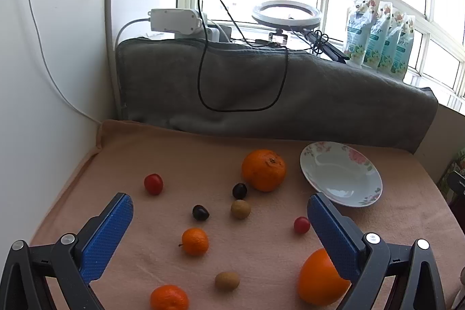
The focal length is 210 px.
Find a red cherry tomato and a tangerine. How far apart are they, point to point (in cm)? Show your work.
Red cherry tomato: at (153, 183), depth ≈ 30.0 cm
Tangerine: at (262, 168), depth ≈ 30.9 cm
Gap across the image ≈ 16.7 cm
Depth gap = 30.9 − 30.0 = 0.9 cm
Total distance = √(gap across the image² + depth gap²) = √(16.7² + 0.9²) = 16.7 cm
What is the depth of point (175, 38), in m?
0.39
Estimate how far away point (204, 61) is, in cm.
34.8
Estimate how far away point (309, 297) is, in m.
0.16
